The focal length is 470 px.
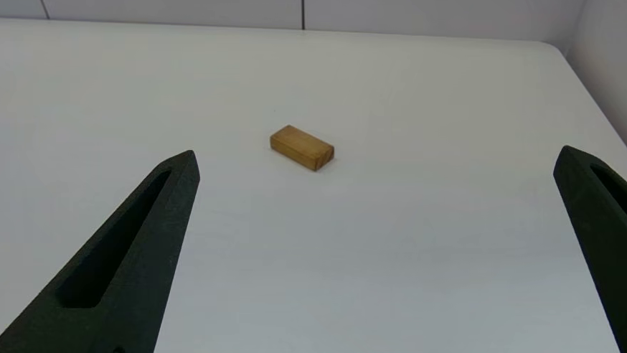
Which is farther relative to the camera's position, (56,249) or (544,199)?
(544,199)

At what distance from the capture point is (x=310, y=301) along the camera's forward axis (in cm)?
32.8

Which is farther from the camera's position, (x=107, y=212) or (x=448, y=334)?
(x=107, y=212)

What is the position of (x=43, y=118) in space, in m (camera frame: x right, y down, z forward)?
(-0.298, -0.065, 0.489)

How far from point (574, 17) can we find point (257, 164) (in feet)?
1.685

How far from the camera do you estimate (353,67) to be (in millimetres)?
606

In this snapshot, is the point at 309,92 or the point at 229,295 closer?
the point at 229,295

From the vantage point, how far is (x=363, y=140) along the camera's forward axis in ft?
1.593

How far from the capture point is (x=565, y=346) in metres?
0.311

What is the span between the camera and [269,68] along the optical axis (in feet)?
1.947

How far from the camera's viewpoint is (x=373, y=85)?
57.2cm

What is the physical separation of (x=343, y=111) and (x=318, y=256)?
0.214 m

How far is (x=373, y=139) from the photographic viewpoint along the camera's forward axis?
1.596ft

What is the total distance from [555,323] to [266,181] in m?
0.259

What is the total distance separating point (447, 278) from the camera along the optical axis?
352mm

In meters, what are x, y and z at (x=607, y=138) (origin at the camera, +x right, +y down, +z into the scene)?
(0.327, -0.042, 0.514)

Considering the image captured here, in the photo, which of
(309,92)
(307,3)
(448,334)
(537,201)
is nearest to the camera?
(448,334)

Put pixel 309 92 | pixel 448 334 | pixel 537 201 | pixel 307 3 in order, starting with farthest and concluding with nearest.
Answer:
pixel 307 3 > pixel 309 92 > pixel 537 201 > pixel 448 334

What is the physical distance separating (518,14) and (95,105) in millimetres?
568

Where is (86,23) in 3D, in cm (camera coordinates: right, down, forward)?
(-34.2, -23.2, 67.5)

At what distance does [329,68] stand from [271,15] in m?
0.132

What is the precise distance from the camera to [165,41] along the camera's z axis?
2.102 feet

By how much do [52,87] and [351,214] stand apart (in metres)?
0.401
